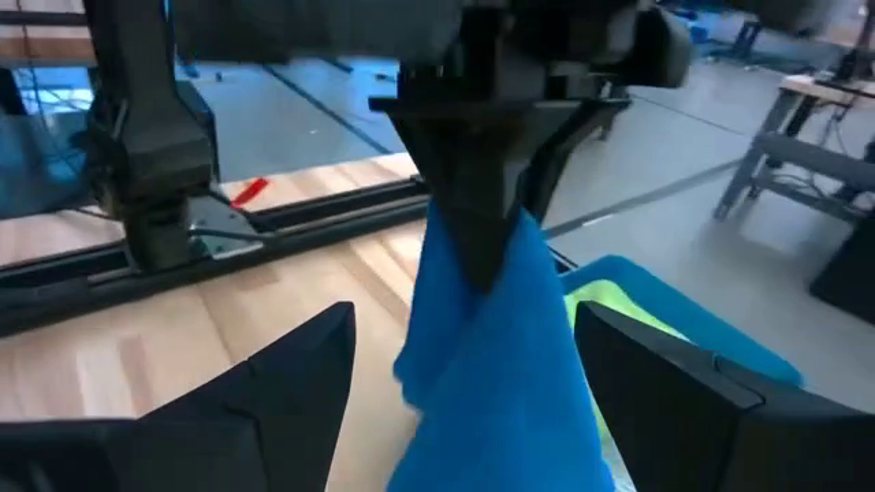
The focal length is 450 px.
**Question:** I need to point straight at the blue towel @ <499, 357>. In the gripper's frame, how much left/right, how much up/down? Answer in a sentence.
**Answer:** To center the blue towel @ <499, 357> on the tool axis, the gripper moves 1.1 cm to the right and 3.4 cm down.

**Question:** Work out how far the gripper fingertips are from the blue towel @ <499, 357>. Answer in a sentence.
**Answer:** The gap between the jaw tips and the blue towel @ <499, 357> is about 5.0 cm.

